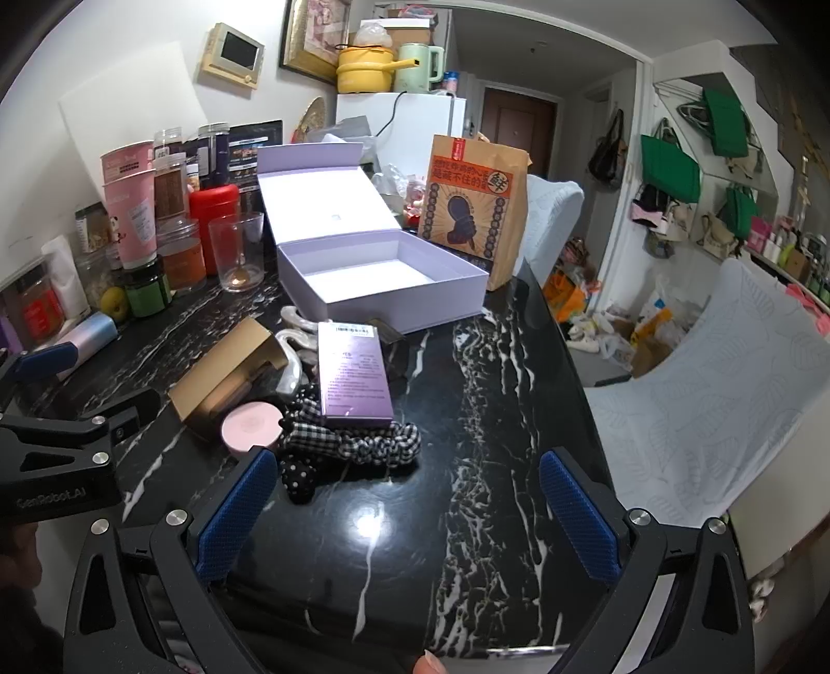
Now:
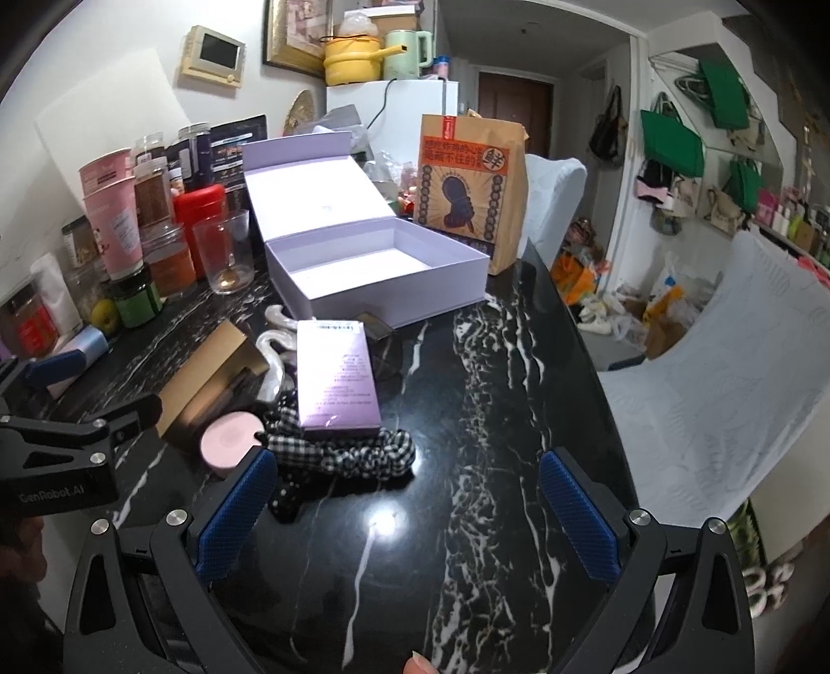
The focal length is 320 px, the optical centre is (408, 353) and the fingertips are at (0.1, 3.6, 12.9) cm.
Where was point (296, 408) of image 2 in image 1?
[317, 399]
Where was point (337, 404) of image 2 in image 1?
[355, 397]
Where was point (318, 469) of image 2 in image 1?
[335, 455]
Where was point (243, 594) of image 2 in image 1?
[258, 571]
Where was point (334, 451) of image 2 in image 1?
[351, 438]
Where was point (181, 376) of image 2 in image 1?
[203, 366]
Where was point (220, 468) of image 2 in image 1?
[239, 451]
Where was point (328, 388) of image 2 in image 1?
[347, 383]
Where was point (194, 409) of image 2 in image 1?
[216, 398]
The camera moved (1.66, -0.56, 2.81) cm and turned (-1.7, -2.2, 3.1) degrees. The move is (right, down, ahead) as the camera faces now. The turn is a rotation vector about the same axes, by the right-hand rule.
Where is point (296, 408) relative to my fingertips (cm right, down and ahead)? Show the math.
Match in image 1: (317, 399)
Lens distortion: small
Without the rotation = (317, 399) rotated by (1.7, 2.2, -3.1) degrees = (333, 393)
Disparity in x = 333 - 296 = 37 px
Pixels from centre = 333 - 408 = -75 px
Depth = (focal length · move right - pixels from centre · move ahead) / disparity = (320 · 1.66 - (-75) · 2.81) / 37 = (531.2 - (-210.75)) / 37 = 741.95 / 37 = 20.1 cm
Right of the camera ≈ -7.5 cm
Down from the camera ≈ 3.6 cm
Offset = (right, down, depth) - fingertips = (-7.5, 3.6, 20.1) - (0.1, 3.6, 12.9) = (-7.6, 0.0, 7.2) cm
Is that point where the fingertips would close? no
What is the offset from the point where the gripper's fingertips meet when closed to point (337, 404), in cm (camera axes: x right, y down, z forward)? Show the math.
Match in image 1: (355, 397)
Lens distortion: small
Without the rotation = (355, 397) rotated by (1.7, 2.2, -3.1) degrees = (370, 390)
Disparity in x = 370 - 337 = 33 px
Pixels from centre = 370 - 408 = -38 px
Depth = (focal length · move right - pixels from centre · move ahead) / disparity = (320 · 1.66 - (-38) · 2.81) / 33 = (531.2 - (-106.78)) / 33 = 637.98 / 33 = 19.3 cm
Right of the camera = (x - centre x) · depth / focal length = (337 - 408) · 19.3 / 320 = -4.3 cm
Down from the camera = (y - centre y) · depth / focal length = (404 - 353) · 19.3 / 320 = 3.1 cm
Offset = (right, down, depth) - fingertips = (-4.3, 3.1, 19.3) - (0.1, 3.6, 12.9) = (-4.4, -0.5, 6.4) cm
Is that point where the fingertips would close? no
